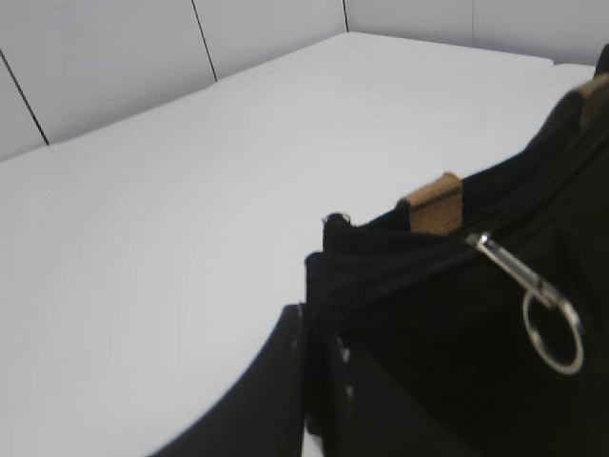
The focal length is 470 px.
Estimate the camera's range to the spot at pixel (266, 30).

About 97.7 cm

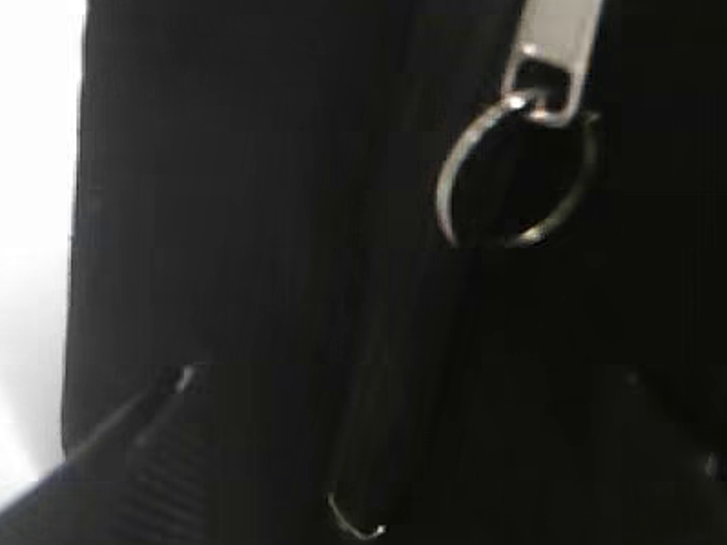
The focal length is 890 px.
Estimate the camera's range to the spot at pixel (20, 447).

About 19.6 cm

